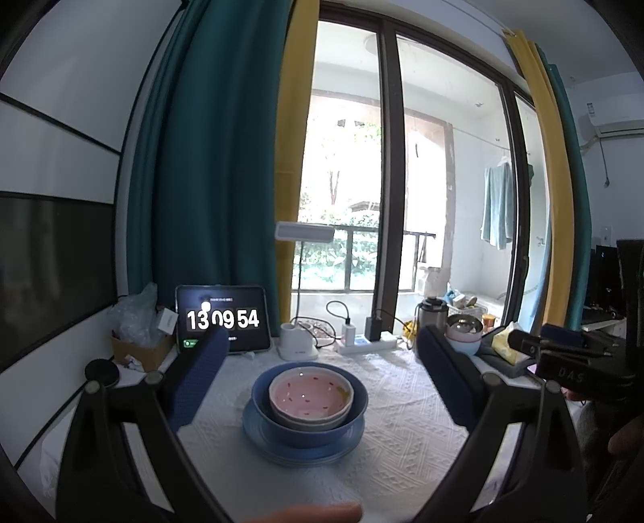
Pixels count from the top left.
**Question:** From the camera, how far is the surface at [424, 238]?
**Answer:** 2.390 meters

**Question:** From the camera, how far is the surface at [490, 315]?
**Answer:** 0.732 meters

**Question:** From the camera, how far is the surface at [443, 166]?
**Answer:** 2.188 meters

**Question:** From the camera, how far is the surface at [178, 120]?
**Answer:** 0.506 meters

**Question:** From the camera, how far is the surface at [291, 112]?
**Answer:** 0.577 meters

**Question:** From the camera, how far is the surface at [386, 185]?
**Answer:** 0.801 meters

